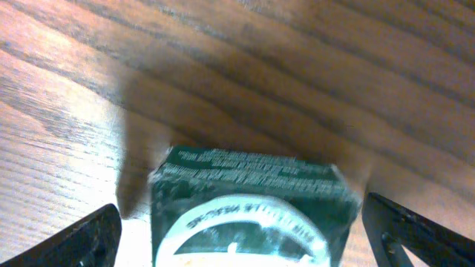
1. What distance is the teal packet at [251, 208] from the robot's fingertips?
Around 2.8 centimeters.
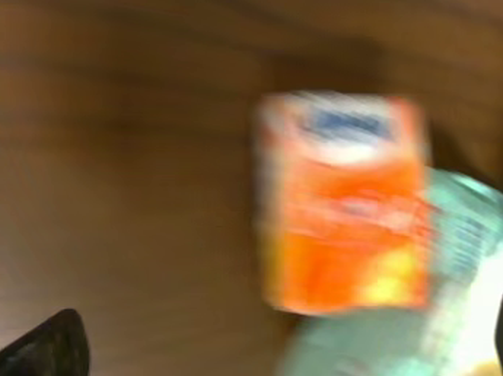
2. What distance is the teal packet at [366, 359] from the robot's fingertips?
Around 11.3 centimeters.
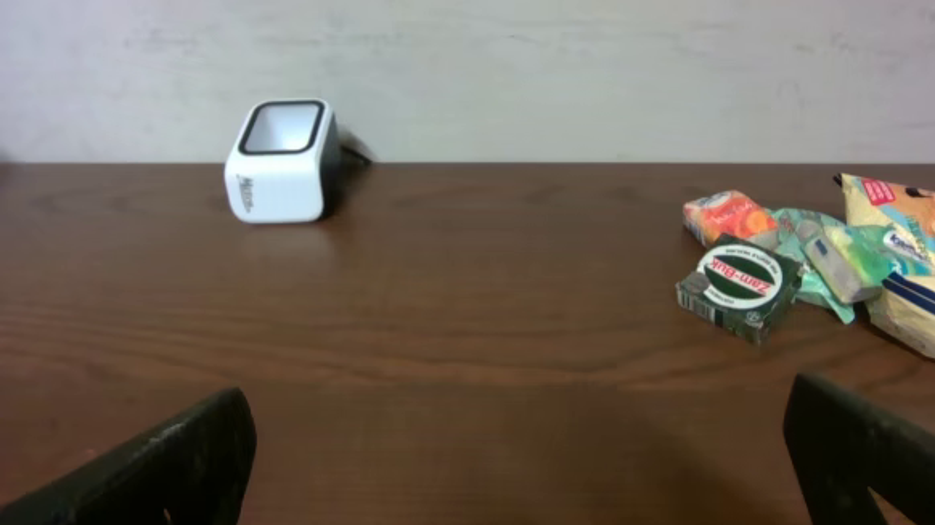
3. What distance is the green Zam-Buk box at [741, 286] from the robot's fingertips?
Around 30.7 centimeters.
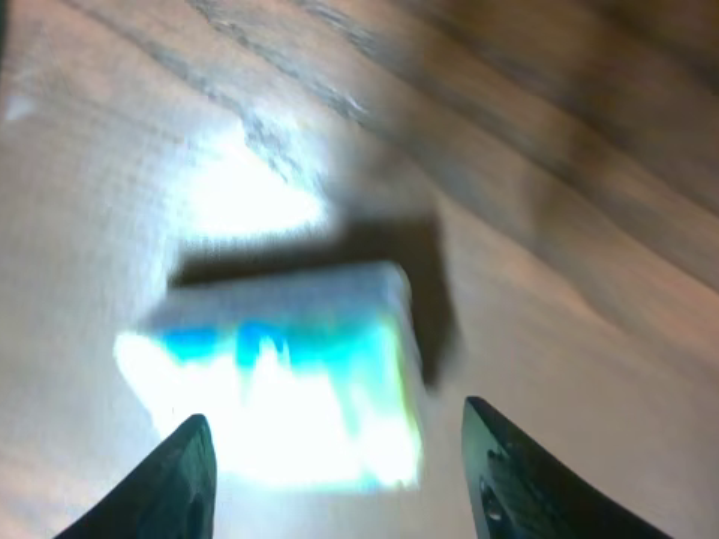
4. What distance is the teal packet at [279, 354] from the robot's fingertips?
Around 2.7 centimeters.
